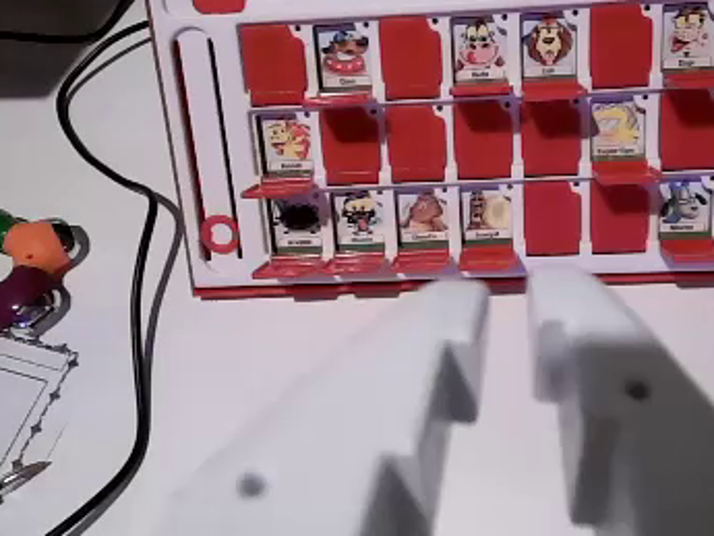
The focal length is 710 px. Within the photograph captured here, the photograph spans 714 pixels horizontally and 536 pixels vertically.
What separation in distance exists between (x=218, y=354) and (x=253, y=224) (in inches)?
2.61

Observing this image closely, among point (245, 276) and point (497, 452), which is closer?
point (497, 452)

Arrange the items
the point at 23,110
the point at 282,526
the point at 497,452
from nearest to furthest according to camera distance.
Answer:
the point at 282,526, the point at 497,452, the point at 23,110

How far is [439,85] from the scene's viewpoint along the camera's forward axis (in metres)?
0.321

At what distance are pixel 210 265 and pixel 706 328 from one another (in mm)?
242

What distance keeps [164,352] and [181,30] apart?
0.509 feet

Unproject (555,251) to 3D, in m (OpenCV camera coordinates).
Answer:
(0.095, -0.008, 0.335)

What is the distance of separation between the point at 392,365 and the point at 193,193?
11.26 inches

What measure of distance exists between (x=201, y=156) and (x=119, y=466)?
147mm

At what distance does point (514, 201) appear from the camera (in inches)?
13.15

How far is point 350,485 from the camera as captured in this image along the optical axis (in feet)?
0.225

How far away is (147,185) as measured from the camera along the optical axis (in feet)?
1.371

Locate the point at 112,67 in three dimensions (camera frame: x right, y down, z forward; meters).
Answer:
(-0.151, -0.127, 0.464)

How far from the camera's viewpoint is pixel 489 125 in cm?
32.2

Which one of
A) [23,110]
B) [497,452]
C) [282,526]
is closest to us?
[282,526]

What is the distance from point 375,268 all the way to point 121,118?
0.198 m

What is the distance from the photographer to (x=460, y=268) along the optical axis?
33.9cm

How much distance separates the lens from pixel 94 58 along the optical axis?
46.9 cm

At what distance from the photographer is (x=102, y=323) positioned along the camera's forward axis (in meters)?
0.385

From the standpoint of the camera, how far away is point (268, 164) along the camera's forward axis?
353mm

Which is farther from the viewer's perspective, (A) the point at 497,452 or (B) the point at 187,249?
(B) the point at 187,249

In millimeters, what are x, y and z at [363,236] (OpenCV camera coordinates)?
(3, -15, 357)

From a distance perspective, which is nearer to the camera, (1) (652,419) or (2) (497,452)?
(1) (652,419)
